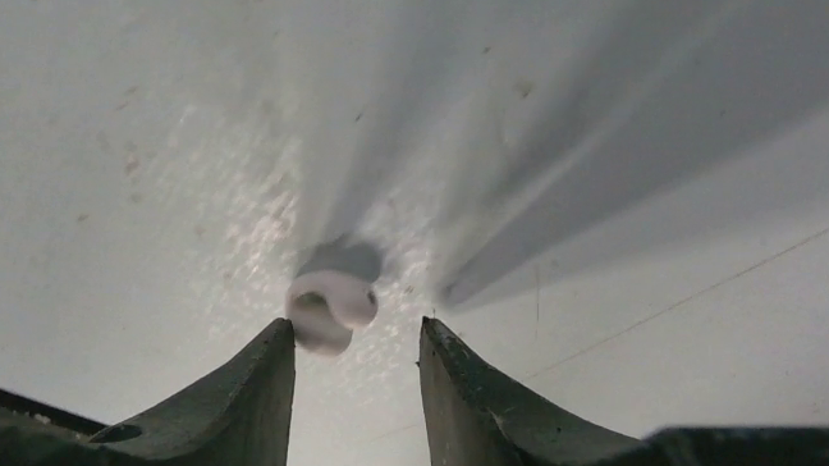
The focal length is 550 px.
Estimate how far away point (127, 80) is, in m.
0.106
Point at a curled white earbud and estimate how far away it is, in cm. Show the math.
Location: (329, 297)
Opposite edges: (287, 313), (376, 313)
Size in pixels = 376 - 287 = 89 px
Real size ~ 2.5 cm
Distance from the camera = focal length * real size / size in pixels = 550 * 2.5 / 89 = 15.4 cm
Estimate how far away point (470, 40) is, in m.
0.090
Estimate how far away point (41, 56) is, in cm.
10.5
